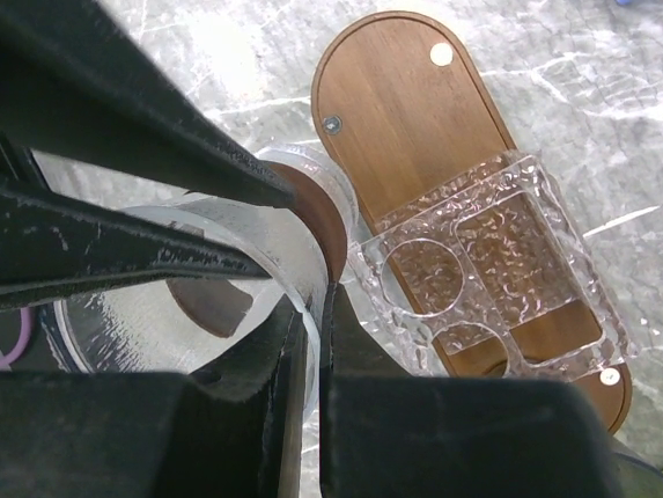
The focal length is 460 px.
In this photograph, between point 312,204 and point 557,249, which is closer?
point 312,204

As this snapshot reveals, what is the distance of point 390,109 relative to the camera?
0.901 feet

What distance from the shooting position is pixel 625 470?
19.2 cm

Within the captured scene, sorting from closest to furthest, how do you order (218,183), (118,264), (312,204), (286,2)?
(118,264), (218,183), (312,204), (286,2)

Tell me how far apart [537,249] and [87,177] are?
327 millimetres

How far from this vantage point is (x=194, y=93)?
1.060ft

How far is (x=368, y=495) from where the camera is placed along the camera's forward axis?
29 millimetres

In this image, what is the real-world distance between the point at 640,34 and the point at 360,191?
191mm

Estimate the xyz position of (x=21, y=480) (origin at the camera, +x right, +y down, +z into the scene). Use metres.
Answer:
(-0.020, 0.015, 0.030)

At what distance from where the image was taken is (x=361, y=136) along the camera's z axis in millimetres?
281

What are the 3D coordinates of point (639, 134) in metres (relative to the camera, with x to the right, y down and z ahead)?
(0.190, -0.070, 0.275)

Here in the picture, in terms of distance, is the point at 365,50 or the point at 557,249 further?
the point at 365,50

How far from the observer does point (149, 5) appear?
1.036 ft

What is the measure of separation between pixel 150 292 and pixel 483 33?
0.25 meters

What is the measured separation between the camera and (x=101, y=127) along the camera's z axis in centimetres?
8.9

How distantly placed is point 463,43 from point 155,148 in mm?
248

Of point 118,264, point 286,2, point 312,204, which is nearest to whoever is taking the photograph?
point 118,264

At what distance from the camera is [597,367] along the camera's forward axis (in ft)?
0.67

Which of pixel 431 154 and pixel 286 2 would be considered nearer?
pixel 431 154

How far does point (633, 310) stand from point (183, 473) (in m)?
0.34

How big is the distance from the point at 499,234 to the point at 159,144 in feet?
0.51

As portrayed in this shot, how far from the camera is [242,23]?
306mm

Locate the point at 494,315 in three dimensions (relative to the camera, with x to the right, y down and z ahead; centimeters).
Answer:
(7.5, 3.0, 20.9)
